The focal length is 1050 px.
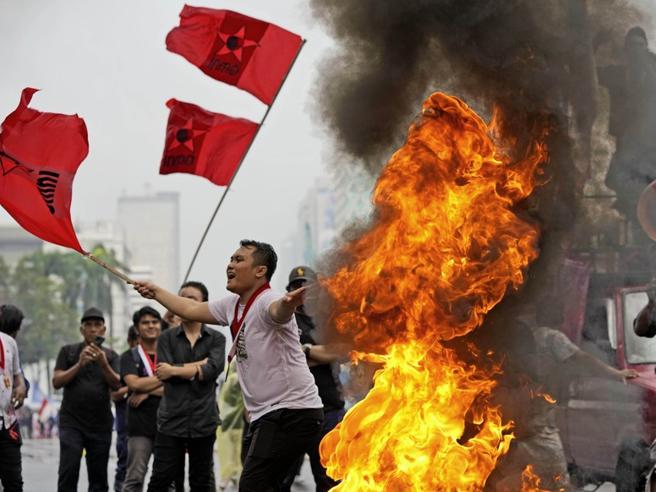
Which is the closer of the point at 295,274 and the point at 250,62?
the point at 295,274

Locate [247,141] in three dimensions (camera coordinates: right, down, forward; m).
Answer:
(-0.93, -1.20, 12.06)

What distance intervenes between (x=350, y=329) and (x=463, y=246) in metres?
0.83

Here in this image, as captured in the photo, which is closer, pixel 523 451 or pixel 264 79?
pixel 523 451

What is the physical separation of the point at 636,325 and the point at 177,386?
3.52 meters

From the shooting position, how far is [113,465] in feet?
58.9

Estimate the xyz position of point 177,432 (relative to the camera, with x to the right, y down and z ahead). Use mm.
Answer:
(-1147, 1417, 7988)

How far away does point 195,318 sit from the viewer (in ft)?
21.8

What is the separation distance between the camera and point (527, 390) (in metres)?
6.81

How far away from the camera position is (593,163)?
8.51 meters

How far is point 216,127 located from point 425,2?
218 inches

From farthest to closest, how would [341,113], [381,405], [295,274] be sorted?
[295,274] > [341,113] > [381,405]

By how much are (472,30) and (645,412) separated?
362 cm

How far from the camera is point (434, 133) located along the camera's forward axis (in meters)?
6.44

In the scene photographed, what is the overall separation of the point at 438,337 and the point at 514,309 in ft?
2.55

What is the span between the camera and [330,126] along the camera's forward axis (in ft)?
24.0

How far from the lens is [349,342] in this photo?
615 centimetres

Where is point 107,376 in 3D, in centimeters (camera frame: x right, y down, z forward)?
(-192, 114, 917)

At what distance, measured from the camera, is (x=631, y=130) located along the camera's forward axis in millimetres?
9409

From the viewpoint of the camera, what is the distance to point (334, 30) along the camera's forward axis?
7266 millimetres

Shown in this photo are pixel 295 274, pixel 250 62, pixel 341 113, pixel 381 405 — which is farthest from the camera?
pixel 250 62

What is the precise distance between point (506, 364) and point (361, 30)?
244 cm

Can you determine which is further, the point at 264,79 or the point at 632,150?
the point at 264,79
